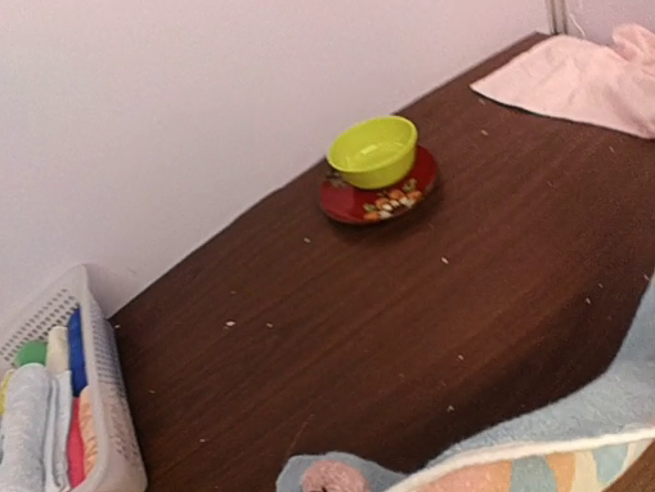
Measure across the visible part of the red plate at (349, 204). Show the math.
True span ≈ 14.7 cm
Opposite edges: (320, 205), (436, 174)
Span in pixels = √((436 - 320)² + (205 - 174)²) = 120 px
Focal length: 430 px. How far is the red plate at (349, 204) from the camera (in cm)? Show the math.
Depth = focal length · true span / span in pixels = 430 · 14.7 / 120 = 52.7 cm
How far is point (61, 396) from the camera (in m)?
0.42
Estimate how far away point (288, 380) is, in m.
0.42
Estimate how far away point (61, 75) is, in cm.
39.9
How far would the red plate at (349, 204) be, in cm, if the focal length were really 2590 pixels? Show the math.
Depth = focal length · true span / span in pixels = 2590 · 14.7 / 120 = 317.3 cm
